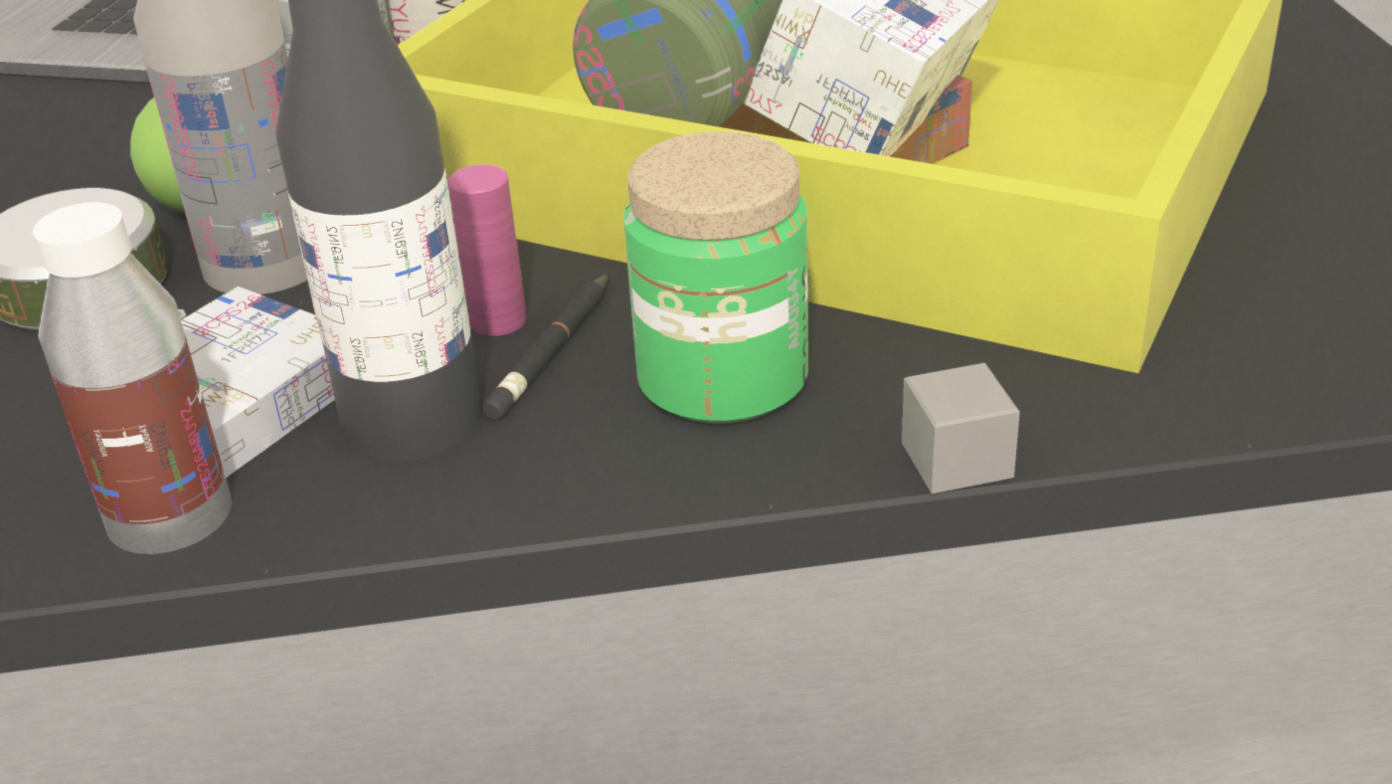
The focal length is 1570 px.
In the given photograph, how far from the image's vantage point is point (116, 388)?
563mm

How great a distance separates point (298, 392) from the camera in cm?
66.4

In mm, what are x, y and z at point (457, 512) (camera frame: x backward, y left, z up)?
(-618, 94, -48)

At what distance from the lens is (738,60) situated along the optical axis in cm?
73.4

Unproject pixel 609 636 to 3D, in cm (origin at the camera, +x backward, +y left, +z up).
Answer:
(-157.0, 8.7, -24.4)

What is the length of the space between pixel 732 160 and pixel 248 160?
241 millimetres

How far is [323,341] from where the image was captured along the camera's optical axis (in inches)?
24.85

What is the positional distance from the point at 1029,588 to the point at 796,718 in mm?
296

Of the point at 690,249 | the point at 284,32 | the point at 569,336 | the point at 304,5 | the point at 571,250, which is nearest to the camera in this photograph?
the point at 304,5

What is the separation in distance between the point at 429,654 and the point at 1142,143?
96.6 cm

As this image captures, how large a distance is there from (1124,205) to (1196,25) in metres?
0.284

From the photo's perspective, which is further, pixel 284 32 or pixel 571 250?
pixel 284 32

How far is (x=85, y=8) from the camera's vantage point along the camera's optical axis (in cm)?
104.9

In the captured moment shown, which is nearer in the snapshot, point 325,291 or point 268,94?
point 325,291

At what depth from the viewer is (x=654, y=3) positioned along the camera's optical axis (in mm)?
719

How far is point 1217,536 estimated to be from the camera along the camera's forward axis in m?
1.647

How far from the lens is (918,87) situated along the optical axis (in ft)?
2.407
